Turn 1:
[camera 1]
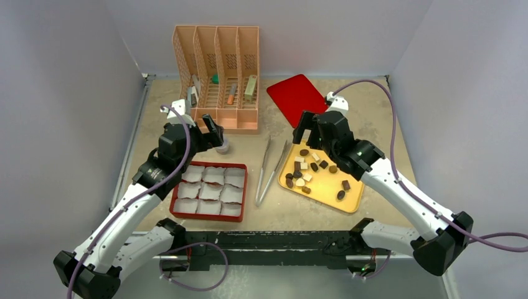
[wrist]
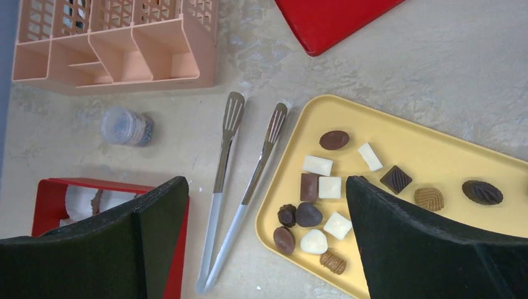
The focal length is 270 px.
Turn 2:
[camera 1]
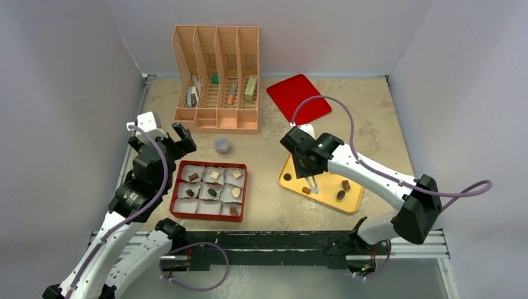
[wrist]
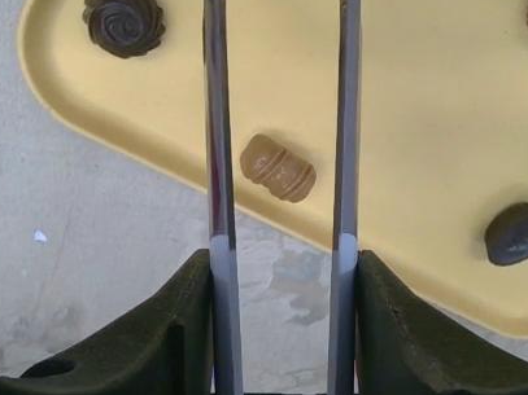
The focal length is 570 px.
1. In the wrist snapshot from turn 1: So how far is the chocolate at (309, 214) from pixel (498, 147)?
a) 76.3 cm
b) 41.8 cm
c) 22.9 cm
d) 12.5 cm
c)
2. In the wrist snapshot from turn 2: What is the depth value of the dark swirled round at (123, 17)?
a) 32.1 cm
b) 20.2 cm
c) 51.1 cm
b)
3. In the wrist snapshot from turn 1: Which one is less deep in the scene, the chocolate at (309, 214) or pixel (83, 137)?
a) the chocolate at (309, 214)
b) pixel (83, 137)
a)
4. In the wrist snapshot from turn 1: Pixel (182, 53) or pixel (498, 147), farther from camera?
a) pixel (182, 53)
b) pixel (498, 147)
a)
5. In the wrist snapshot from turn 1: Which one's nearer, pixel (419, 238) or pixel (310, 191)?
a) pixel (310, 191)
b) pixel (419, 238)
b)
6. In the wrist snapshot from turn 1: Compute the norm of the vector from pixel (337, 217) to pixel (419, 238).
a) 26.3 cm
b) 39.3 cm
a)
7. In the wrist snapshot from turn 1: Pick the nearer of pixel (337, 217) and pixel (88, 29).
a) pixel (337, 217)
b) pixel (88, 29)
a)
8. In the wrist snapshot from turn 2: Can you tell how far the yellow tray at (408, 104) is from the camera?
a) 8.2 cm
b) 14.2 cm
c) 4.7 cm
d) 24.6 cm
d)
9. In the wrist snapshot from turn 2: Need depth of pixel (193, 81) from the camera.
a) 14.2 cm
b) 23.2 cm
b)
